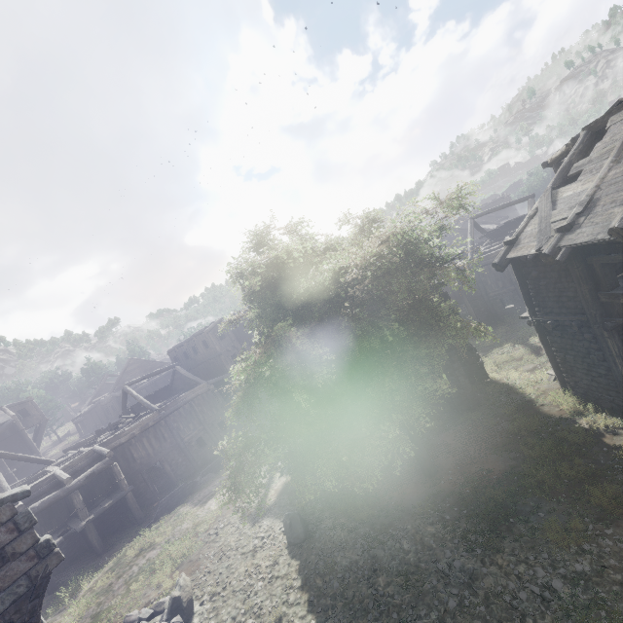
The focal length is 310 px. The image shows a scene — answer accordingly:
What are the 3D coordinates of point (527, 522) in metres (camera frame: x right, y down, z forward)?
(6.13, 5.99, 8.86)

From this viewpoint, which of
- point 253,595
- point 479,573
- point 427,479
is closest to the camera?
point 479,573

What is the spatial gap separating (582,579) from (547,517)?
1793 millimetres

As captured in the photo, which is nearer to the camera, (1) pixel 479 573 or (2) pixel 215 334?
(1) pixel 479 573

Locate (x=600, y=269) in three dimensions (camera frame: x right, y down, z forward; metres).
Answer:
(8.87, -1.30, 9.57)

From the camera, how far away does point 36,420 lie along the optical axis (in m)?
33.4

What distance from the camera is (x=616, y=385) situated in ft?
35.2

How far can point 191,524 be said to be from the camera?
54.7 ft

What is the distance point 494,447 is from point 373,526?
5673 mm

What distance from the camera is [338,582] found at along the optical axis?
9578mm

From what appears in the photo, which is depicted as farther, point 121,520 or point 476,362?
point 121,520

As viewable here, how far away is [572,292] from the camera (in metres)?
10.8

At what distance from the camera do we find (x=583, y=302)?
408 inches

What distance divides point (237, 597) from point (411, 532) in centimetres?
633

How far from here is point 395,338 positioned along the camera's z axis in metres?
9.98

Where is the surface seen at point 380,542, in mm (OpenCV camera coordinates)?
(2262, 7619, 10266)

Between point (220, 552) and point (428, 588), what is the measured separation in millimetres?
9087

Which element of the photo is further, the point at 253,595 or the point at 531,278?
the point at 531,278

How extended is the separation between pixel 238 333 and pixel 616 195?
32537 mm

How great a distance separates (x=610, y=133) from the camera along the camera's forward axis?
10922 mm

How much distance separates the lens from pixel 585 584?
6.99m

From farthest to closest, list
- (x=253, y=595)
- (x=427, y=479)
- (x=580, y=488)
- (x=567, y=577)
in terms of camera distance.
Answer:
(x=427, y=479) > (x=253, y=595) > (x=580, y=488) > (x=567, y=577)

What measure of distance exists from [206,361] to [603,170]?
31.8 m
